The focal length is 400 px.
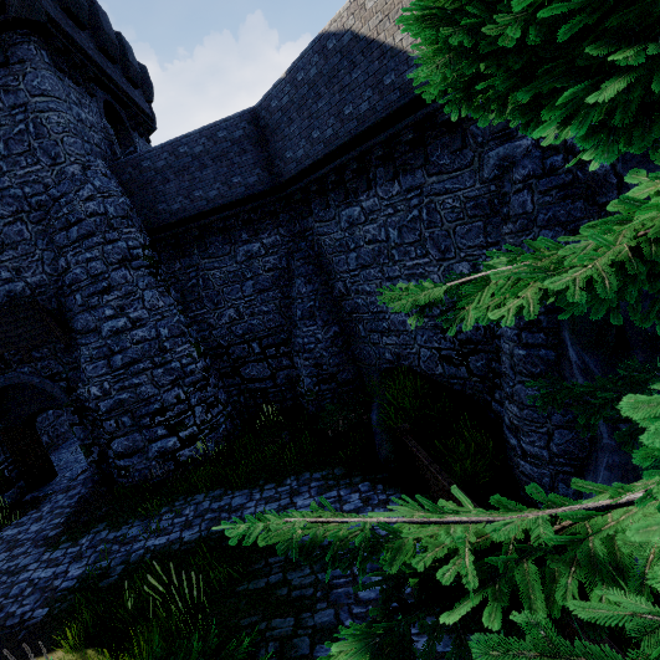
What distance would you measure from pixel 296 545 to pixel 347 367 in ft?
40.2

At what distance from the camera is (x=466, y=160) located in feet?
27.6

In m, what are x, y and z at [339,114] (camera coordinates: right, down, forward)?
(0.25, -5.44, 10.13)

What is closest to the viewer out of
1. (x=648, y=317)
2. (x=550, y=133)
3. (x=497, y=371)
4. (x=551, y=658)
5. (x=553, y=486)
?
(x=551, y=658)

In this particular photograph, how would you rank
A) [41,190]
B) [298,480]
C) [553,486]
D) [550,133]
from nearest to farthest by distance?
[550,133], [553,486], [298,480], [41,190]

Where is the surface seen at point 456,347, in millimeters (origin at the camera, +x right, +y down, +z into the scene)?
(3282, 458, 10368)

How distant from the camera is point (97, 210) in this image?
12258 mm

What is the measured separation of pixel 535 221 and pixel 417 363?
5546mm

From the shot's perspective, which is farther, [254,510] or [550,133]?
[254,510]

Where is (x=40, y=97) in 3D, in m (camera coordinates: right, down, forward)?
(-8.66, -6.94, 11.80)

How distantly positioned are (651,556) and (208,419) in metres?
13.4

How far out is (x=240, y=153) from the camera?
13390 mm

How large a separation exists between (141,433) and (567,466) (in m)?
12.0

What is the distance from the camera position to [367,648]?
1496 millimetres

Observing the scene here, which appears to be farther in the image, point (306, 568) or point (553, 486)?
point (553, 486)

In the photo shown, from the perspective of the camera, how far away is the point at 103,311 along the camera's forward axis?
483 inches

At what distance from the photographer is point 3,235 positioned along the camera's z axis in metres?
12.4

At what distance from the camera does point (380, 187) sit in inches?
415

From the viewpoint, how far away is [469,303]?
9.01ft

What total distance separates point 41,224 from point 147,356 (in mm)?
5312

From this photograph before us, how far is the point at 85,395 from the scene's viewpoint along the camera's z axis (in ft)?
42.9

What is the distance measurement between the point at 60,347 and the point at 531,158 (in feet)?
47.3

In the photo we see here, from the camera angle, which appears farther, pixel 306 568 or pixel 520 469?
pixel 520 469
